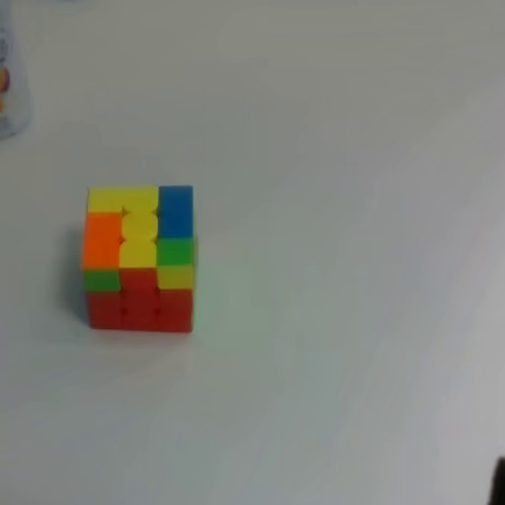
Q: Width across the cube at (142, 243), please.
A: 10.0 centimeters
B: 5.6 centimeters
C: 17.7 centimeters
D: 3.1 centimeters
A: B
